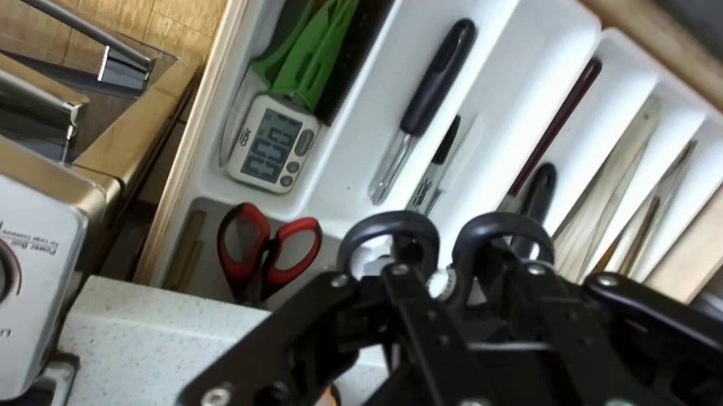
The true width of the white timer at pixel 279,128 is six centimetres.
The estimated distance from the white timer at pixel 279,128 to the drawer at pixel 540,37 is twenty-seven centimetres.
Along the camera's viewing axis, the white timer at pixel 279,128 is thirty-six centimetres out.
